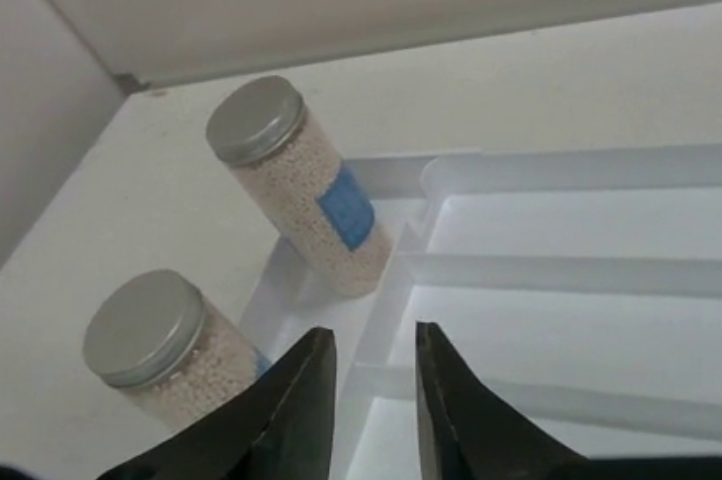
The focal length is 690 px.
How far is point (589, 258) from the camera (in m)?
0.390
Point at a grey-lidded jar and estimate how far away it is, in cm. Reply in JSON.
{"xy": [263, 132], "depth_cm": 37.3}
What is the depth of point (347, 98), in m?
0.641
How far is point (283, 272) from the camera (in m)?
0.490
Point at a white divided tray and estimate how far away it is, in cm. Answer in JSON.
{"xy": [677, 298], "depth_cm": 37.9}
